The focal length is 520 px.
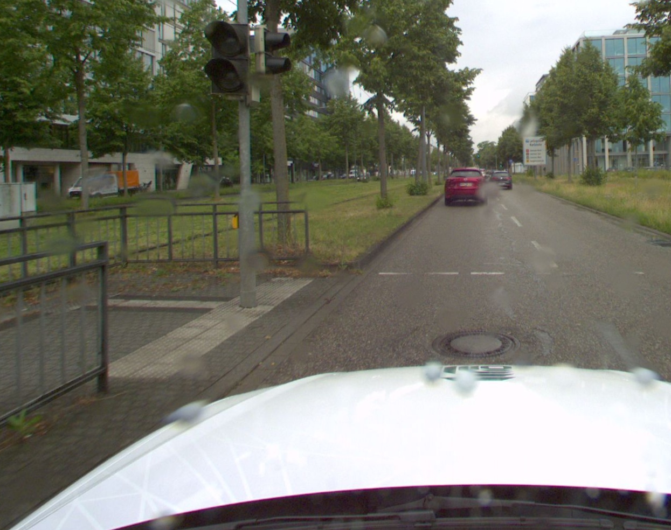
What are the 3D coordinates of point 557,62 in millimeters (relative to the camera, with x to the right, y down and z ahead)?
(19510, -17443, 41638)

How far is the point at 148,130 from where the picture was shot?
4211 centimetres

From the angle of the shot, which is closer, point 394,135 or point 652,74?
point 652,74

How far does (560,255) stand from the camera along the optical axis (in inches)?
341

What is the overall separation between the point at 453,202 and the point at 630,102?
11.2m

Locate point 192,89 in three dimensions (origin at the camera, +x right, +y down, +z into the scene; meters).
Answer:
(-7.23, -9.12, 28.70)

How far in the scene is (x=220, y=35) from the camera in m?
5.64

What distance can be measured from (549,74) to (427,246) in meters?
39.8

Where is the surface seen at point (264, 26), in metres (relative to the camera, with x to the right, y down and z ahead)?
(-0.78, -2.59, 5.78)

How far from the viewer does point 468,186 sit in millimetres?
20423

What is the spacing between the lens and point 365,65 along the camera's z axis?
633 inches

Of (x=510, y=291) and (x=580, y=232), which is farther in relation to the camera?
(x=580, y=232)

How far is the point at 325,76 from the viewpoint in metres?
15.9

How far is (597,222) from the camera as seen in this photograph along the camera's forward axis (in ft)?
44.8

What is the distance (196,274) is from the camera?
26.7ft

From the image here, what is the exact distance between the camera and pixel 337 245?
9608 millimetres

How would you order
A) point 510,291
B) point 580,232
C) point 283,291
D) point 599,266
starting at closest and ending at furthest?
point 510,291 → point 283,291 → point 599,266 → point 580,232

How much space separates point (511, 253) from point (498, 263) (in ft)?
3.91

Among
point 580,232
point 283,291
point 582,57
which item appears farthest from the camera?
point 582,57

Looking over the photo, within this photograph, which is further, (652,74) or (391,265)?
(652,74)

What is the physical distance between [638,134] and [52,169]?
53.3m

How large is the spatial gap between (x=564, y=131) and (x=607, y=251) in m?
36.9

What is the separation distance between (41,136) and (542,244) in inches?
1268
